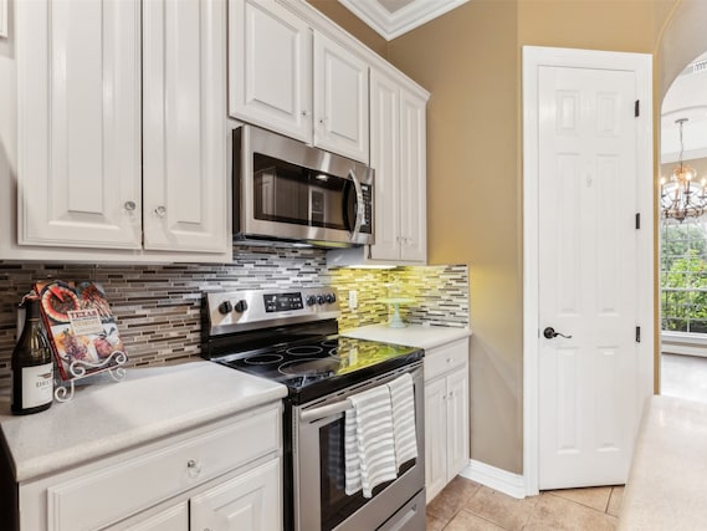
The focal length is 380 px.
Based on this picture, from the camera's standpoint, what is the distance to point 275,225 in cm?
156

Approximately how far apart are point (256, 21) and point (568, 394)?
2.45 metres

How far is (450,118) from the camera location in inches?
95.4

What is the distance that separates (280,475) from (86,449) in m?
0.60

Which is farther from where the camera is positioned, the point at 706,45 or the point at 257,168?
the point at 706,45

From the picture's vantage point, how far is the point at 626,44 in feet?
7.03

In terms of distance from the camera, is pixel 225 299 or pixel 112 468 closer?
pixel 112 468

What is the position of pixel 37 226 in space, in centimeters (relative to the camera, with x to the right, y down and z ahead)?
(-84, -10, 104)

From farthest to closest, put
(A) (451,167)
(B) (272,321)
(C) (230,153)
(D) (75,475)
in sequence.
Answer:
(A) (451,167)
(B) (272,321)
(C) (230,153)
(D) (75,475)

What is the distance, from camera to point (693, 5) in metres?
1.94

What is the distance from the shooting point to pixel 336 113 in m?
1.88

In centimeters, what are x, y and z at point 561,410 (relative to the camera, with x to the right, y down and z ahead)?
(120, 84, 217)

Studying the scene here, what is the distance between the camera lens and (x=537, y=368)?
84.8 inches

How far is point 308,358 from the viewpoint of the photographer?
167cm

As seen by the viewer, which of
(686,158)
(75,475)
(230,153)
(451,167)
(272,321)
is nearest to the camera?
(75,475)

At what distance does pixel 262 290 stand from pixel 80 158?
3.09 feet

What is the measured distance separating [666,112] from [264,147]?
15.3 feet

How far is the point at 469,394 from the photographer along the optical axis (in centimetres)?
231

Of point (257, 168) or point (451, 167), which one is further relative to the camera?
point (451, 167)

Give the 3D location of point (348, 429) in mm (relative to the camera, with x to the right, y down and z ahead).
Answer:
(-17, 608, 1420)

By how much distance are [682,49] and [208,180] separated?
2717 mm

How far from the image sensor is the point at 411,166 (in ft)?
7.83

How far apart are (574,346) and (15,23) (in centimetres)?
265
